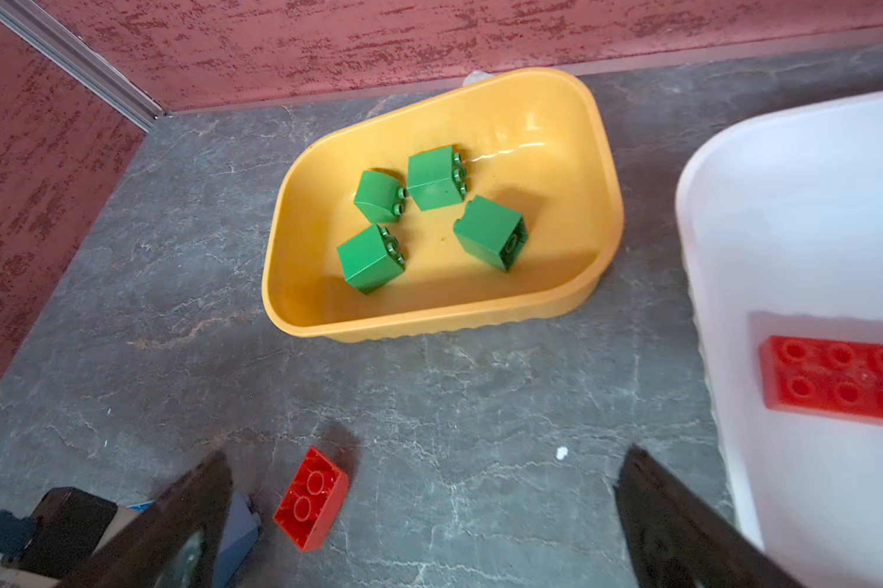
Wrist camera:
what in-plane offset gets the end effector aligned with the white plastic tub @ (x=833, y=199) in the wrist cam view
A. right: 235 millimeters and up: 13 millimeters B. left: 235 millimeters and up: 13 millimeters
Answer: A
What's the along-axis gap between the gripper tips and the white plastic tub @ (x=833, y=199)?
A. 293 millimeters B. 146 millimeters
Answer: B
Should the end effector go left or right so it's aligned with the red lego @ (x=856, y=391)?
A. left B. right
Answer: B
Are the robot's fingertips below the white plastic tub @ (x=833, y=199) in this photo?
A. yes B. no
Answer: A
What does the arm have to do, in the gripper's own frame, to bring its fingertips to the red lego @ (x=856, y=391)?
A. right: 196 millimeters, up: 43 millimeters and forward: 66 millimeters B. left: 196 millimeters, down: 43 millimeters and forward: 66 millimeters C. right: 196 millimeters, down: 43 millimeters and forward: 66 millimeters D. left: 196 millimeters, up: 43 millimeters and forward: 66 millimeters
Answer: C
